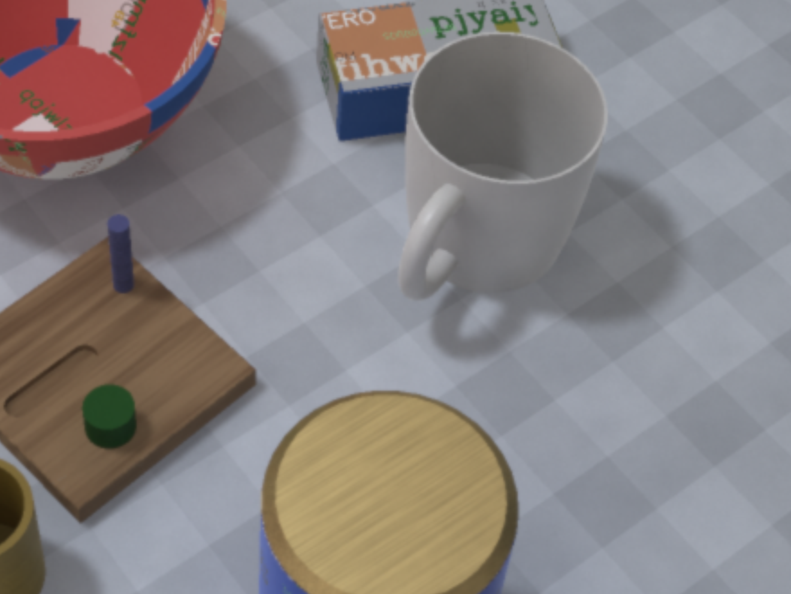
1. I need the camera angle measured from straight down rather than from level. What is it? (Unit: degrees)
35°
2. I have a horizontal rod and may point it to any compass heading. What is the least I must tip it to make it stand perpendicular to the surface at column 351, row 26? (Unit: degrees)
90°
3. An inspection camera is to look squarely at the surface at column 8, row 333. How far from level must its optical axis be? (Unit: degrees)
90°
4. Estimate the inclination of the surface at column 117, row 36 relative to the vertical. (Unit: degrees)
39°
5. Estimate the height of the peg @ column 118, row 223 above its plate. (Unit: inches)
1.5 inches
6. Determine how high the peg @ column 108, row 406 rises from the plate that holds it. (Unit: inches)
0.5 inches
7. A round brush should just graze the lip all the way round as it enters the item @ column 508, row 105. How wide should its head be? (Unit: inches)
2.7 inches
